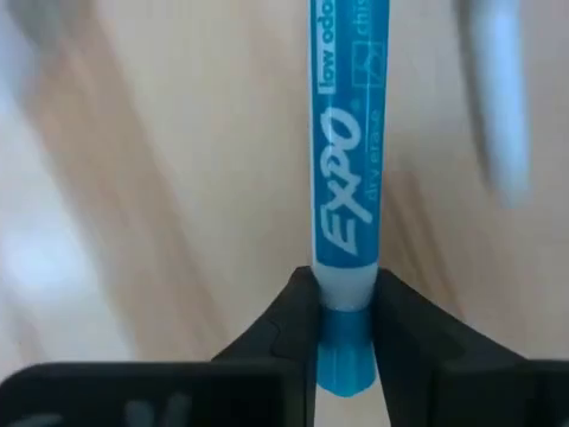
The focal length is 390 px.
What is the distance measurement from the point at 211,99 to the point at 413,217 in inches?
2.71

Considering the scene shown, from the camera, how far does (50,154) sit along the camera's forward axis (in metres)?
0.131

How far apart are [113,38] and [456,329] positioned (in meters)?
0.124

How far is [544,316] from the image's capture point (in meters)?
0.104

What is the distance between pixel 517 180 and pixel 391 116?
3.8cm

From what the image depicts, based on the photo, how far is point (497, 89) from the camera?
9.9 centimetres

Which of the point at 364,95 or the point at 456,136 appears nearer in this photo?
the point at 364,95

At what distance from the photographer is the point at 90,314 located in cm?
13.6

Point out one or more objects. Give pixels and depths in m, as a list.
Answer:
- blue-and-white marker [341,177]: 0.078 m

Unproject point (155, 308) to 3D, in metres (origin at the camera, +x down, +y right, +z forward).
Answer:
(0.032, -0.043, 0.130)

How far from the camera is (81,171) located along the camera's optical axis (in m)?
0.129

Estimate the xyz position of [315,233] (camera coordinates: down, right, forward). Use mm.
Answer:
(4, 7, 87)

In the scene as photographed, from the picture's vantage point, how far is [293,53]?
10.9cm

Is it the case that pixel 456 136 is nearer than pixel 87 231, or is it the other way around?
pixel 456 136

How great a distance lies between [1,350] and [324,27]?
0.522ft

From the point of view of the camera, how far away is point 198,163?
0.120 metres

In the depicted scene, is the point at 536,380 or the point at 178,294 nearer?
the point at 536,380

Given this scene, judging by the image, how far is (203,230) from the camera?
0.122 m
